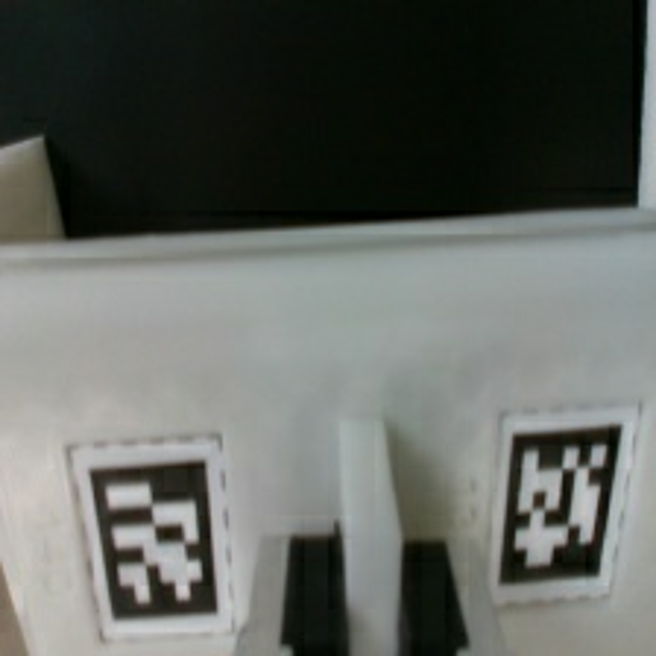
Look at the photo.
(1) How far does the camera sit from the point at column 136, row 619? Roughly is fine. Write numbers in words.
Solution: twelve centimetres
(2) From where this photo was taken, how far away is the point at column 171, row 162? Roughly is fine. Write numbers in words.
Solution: thirteen centimetres
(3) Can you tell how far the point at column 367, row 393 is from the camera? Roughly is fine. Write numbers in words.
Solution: eleven centimetres
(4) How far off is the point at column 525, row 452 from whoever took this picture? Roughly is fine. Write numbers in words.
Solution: eleven centimetres
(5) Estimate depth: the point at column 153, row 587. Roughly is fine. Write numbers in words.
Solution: twelve centimetres
